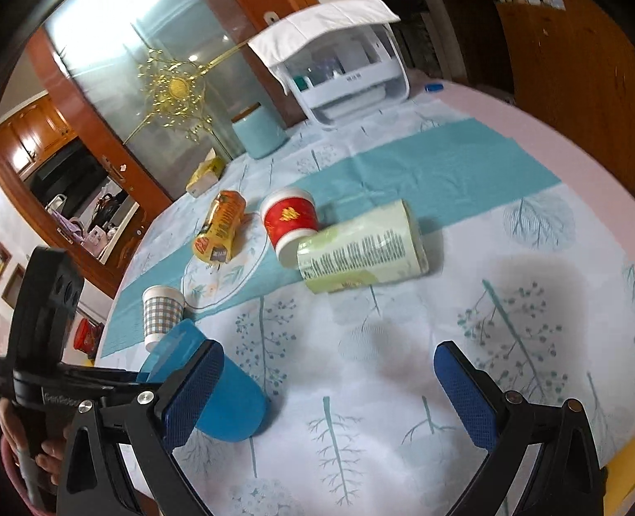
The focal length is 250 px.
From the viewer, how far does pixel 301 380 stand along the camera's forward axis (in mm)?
217

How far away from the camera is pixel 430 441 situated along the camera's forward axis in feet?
0.444

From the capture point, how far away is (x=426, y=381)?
0.548ft

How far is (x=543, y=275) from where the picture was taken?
0.532ft

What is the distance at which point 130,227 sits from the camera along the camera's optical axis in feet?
5.037

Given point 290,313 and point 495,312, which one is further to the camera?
point 290,313

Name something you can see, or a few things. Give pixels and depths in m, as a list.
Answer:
- blue cup (232,407): 0.165 m
- table (503,113): 0.334 m
- white appliance (342,76): 0.451 m

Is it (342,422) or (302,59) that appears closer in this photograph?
(342,422)

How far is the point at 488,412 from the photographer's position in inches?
2.21

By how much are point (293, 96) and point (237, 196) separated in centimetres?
50.9

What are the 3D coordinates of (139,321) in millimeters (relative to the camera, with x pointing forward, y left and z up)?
(447, 400, -133)

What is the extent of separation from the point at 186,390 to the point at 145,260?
75.2 cm

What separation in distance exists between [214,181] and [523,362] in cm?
81.0

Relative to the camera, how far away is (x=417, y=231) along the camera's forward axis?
0.627ft

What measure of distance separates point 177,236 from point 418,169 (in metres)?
0.594

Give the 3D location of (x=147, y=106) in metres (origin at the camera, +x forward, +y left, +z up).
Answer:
(0.628, 0.611, 0.550)

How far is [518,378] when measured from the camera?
0.425ft

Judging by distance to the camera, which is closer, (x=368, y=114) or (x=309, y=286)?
(x=309, y=286)
